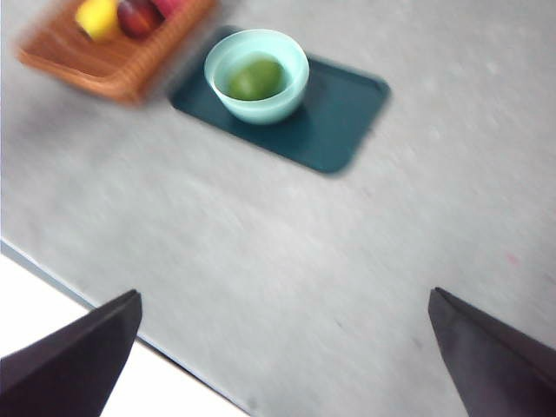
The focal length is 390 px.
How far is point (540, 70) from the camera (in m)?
0.523
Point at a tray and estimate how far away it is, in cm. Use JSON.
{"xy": [118, 56], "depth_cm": 57.7}
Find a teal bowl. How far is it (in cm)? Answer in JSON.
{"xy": [236, 49], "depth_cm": 49.9}
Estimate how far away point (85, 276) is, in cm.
43.0
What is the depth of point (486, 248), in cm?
41.3
